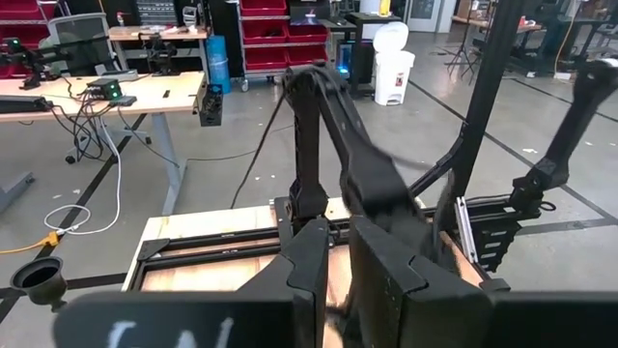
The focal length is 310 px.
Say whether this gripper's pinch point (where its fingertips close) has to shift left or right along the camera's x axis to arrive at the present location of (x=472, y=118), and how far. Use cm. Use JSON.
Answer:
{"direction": "right", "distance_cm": 31.8}

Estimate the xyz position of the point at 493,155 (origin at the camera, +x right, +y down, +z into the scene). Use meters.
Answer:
(1.697, -0.202, 2.893)

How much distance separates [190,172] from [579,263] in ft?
9.00

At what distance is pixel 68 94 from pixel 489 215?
226.9 centimetres

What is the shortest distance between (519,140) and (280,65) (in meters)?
3.06

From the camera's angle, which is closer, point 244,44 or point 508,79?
point 244,44

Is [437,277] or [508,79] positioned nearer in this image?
[437,277]

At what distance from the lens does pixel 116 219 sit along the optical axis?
2095mm

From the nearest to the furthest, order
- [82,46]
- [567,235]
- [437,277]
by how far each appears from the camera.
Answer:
[437,277] → [567,235] → [82,46]

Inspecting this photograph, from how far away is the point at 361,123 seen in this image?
42.8cm

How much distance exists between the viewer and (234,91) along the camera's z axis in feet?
14.39

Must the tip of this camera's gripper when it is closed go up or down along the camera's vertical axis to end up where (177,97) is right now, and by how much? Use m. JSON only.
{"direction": "up", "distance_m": 0.491}

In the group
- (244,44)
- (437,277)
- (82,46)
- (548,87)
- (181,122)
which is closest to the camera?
(437,277)

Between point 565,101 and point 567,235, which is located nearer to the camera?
point 567,235

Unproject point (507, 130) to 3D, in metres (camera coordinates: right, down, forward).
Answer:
(2.108, -0.494, 3.341)

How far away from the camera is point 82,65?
241.0 centimetres

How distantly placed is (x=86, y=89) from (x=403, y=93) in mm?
3271

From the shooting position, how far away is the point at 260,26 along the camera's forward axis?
4116 mm

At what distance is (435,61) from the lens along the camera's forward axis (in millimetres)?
5311

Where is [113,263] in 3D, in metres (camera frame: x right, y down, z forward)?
(-1.141, 0.498, 1.784)

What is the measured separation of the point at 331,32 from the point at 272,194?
238.4 cm

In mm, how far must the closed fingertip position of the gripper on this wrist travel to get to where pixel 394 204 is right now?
277

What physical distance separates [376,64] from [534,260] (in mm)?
2788

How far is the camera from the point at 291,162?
277.6cm

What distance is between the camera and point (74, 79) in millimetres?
2109

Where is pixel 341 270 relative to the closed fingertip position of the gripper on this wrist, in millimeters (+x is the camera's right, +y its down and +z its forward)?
(56, 188, 585)

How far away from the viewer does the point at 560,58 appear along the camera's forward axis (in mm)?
4885
